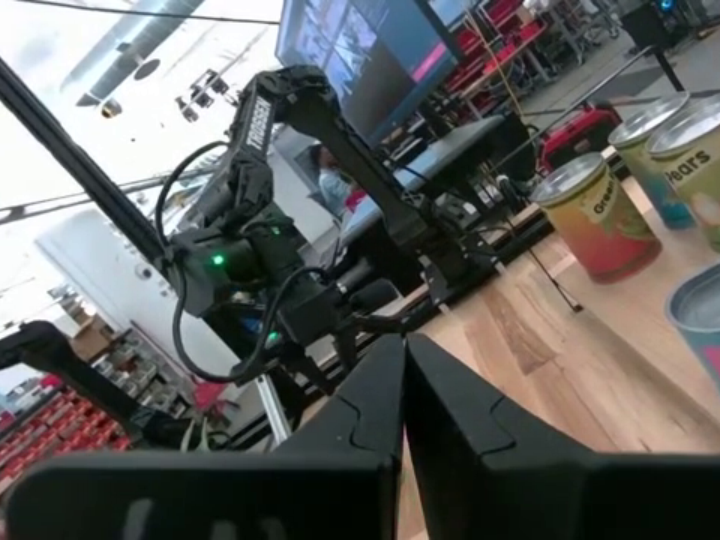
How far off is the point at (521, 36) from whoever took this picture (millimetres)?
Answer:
About 4869 millimetres from the camera.
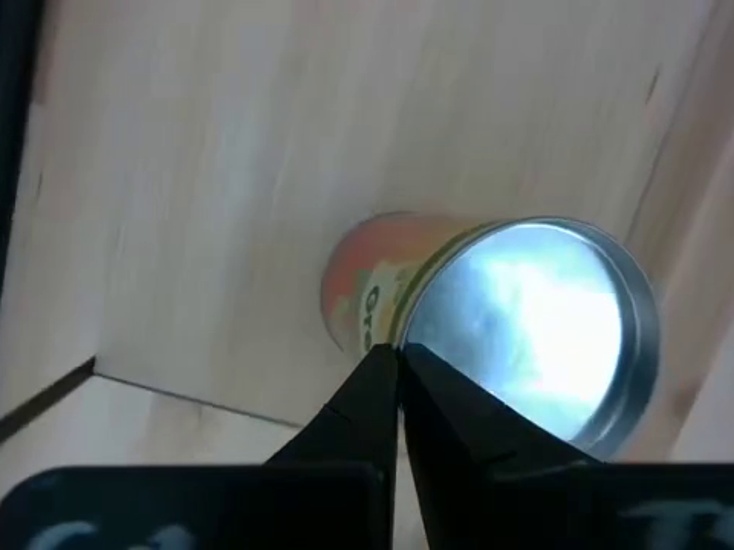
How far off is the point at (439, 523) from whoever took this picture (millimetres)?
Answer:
About 78 millimetres from the camera.
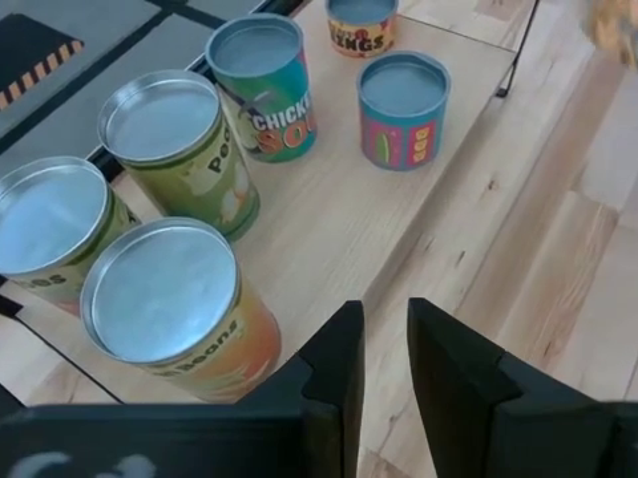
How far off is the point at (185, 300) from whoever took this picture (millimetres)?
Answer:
About 187 millimetres from the camera.
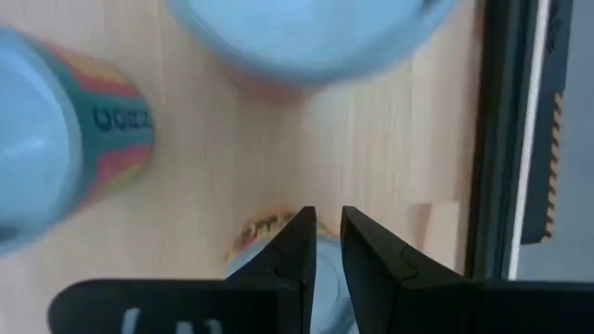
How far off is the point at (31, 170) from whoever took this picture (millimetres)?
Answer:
About 89 millimetres from the camera.
